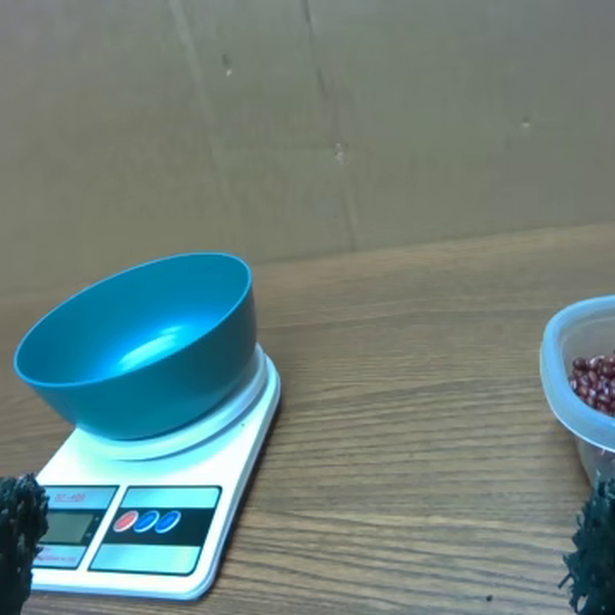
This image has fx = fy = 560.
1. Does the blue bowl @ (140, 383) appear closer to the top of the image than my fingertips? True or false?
True
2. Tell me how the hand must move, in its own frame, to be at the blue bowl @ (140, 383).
Left: 0.103 metres / down: 0.104 metres / forward: 0.202 metres
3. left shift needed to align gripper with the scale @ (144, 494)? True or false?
True
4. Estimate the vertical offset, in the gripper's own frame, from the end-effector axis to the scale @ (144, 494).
Down: 0.178 metres
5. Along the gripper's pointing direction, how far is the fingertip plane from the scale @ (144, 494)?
Around 0.191 metres
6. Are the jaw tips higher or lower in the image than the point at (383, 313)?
Lower
